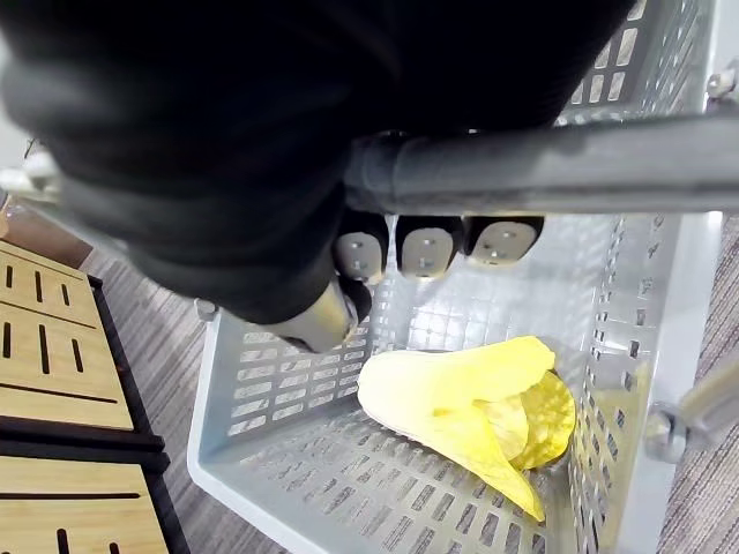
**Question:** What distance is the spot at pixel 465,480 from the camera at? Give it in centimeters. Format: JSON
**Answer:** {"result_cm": 26}

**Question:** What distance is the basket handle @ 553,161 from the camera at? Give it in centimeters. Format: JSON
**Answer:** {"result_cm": 5}

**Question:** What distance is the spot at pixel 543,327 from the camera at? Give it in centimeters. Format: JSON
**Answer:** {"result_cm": 31}

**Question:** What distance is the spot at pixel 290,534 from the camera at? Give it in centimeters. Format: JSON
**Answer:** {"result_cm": 20}

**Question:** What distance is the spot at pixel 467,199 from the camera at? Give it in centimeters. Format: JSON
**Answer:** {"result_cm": 6}

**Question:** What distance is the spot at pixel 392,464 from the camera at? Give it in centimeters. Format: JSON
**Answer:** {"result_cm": 27}

